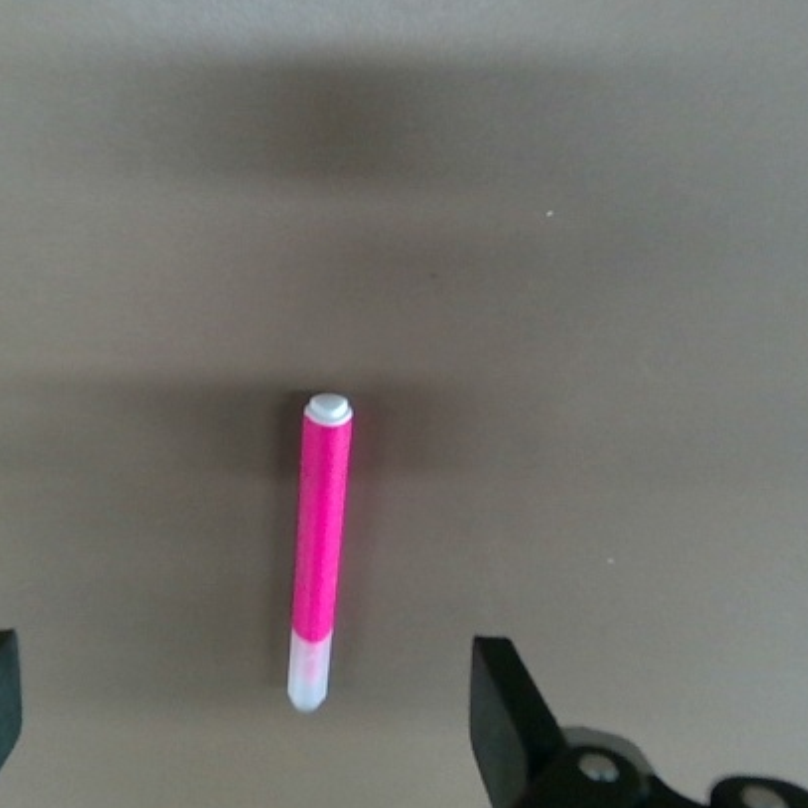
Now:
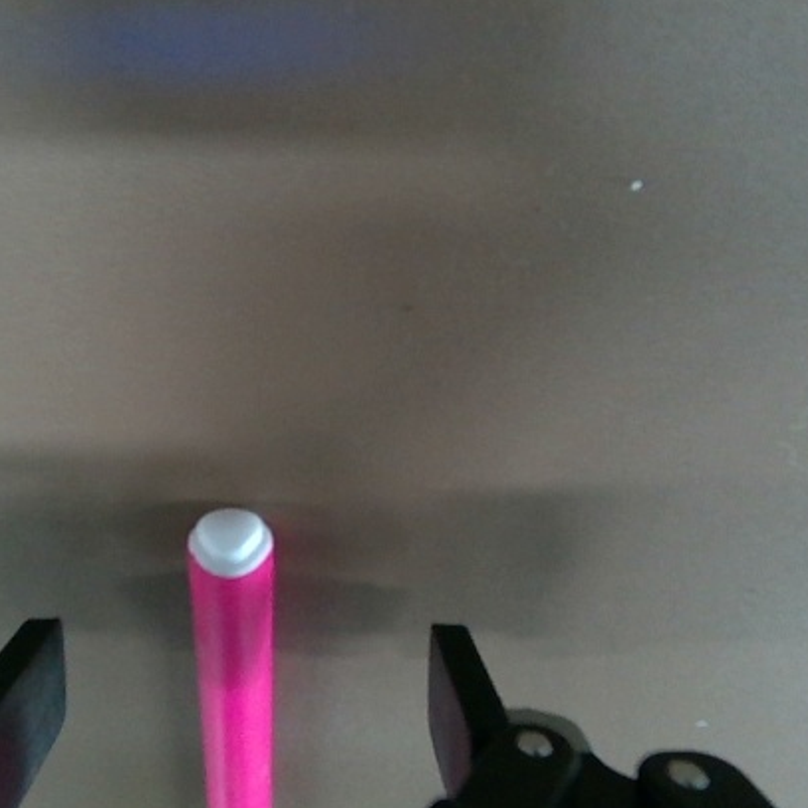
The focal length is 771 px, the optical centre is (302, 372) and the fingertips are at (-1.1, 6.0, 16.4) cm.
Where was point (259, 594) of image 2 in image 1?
[344, 443]
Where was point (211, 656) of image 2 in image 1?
[311, 482]
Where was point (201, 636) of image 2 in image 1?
[305, 470]
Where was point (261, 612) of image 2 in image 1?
[344, 453]
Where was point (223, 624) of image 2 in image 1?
[320, 460]
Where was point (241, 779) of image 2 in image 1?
[320, 578]
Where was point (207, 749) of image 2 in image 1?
[299, 558]
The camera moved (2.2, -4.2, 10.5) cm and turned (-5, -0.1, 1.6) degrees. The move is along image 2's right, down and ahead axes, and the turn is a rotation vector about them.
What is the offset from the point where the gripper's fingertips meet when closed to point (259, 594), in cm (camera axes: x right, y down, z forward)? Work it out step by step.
Match in image 1: (344, 443)
Lens distortion: small
With the camera's turn undone = (344, 443) rotated by (5, 0.1, -1.6) degrees = (346, 374)
Shift in y = 374 - 594 = -220 px
Pixels from centre = 374 - 372 = 2 px
Depth = (focal length * move down - pixels from centre * move ahead) / shift = (771 * (-4.2) - 2 * 10.5) / (-220) = (-3238.2 - 21) / (-220) = -3259.2 / (-220) = 14.8 cm
Right of the camera = (x - centre x) * depth / focal length = (259 - 302) * 14.8 / 771 = -0.8 cm
Down from the camera = (y - centre y) * depth / focal length = (594 - 372) * 14.8 / 771 = 4.3 cm
Offset = (right, down, depth) - fingertips = (-0.8, 4.3, 14.8) - (-1.1, 6.0, 16.4) = (0.3, -1.7, -1.6) cm
Between the fingers? no
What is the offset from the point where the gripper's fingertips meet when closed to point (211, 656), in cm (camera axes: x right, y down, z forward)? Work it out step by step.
Match in image 1: (311, 482)
Lens distortion: small
With the camera's turn undone = (311, 482) rotated by (5, 0.1, -1.6) degrees = (314, 414)
Shift in y = 414 - 656 = -242 px
Pixels from centre = 414 - 372 = 42 px
Depth = (focal length * move down - pixels from centre * move ahead) / shift = (771 * (-4.2) - 42 * 10.5) / (-242) = (-3238.2 - 441) / (-242) = -3679.2 / (-242) = 15.2 cm
Right of the camera = (x - centre x) * depth / focal length = (211 - 302) * 15.2 / 771 = -1.8 cm
Down from the camera = (y - centre y) * depth / focal length = (656 - 372) * 15.2 / 771 = 5.6 cm
Offset = (right, down, depth) - fingertips = (-1.8, 5.6, 15.2) - (-1.1, 6.0, 16.4) = (-0.7, -0.4, -1.2) cm
Between the fingers? yes
